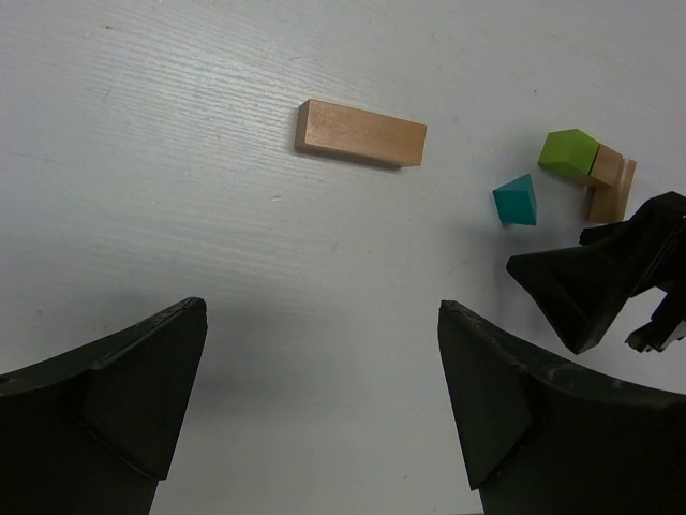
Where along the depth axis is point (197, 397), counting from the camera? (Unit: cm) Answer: 26.4
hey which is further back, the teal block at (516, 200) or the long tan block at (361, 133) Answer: teal block
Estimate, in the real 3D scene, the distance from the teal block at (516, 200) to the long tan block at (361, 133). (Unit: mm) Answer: 125
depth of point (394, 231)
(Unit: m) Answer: 0.287
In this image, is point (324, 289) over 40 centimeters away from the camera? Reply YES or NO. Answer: NO
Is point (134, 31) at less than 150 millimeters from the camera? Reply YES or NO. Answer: NO
